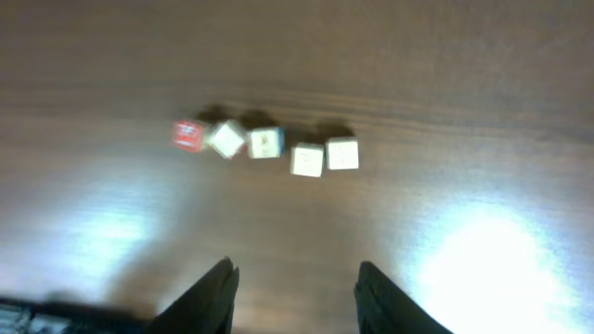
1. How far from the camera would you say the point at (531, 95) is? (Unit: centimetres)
30.2 centimetres
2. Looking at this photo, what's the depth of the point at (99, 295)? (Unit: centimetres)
47.3 centimetres
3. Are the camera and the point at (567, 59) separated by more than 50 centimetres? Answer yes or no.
No
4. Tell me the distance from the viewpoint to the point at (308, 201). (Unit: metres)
0.372 metres
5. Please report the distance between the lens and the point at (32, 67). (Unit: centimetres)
39.8 centimetres
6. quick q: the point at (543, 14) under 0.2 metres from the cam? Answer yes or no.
No
